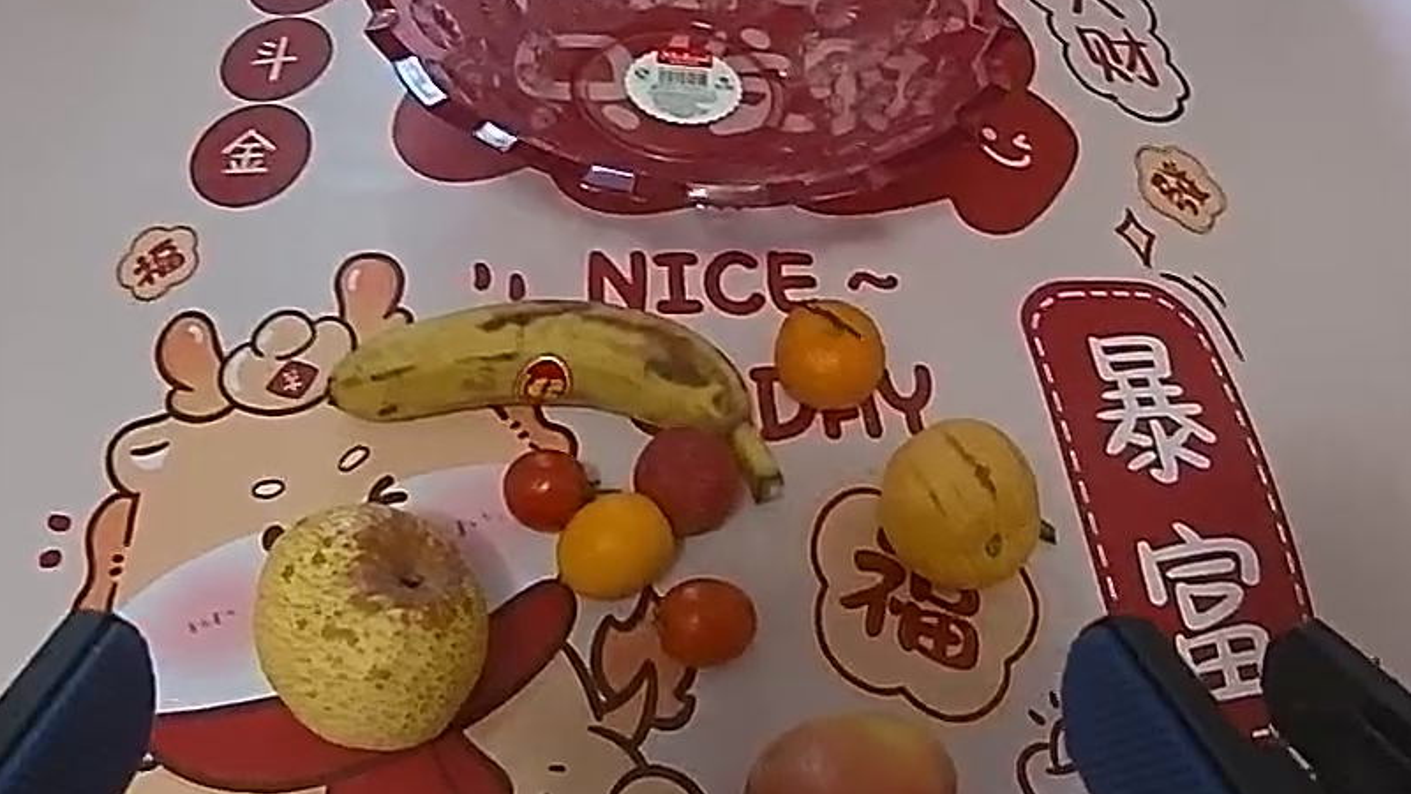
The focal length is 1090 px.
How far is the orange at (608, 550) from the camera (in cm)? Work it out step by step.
True size ≈ 3.6 cm
Edge pixels: (566, 585), (659, 510)
Size in pixels = √((659 - 566)² + (585 - 510)²) = 119 px
Distance = focal length × true size / size in pixels = 1090 × 3.6 / 119 = 33.0 cm
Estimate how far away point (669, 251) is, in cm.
42.3
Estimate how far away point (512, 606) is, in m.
0.332
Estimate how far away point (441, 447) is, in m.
0.367
